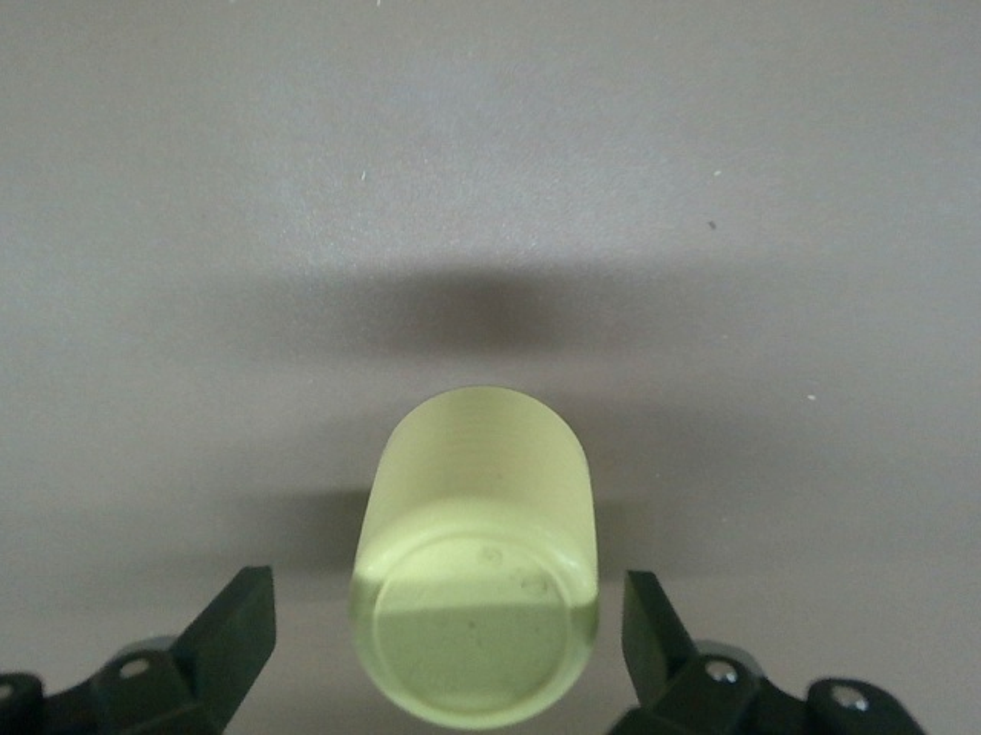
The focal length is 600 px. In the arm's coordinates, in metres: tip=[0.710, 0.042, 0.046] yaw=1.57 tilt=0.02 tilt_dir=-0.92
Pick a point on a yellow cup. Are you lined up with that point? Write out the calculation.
Yellow cup: at (475, 581)
Spot straight below the gripper: (455, 585)
Offset right in the picture ≈ 0.008 m
Offset up in the picture ≈ 0.020 m
Picture right, in the arm's axes = (cos(yaw), sin(yaw)) = (cos(1.57), sin(1.57)) = (0.001, 1.000)
Picture up, in the arm's axes = (-sin(yaw), cos(yaw)) = (-1.000, 0.001)
Move = offset right × picture right + offset up × picture up = 0.008 × (0.001, 1.000) + 0.020 × (-1.000, 0.001) = (-0.020, 0.008) m
New position = tip + move = (0.710, 0.042) + (-0.020, 0.008) = (0.690, 0.050) m
Distance to move = √((-0.020)² + 0.008²) = 0.022 m
Lined up (within 0.02 m)? 0.022 ≥ 0.02, so no
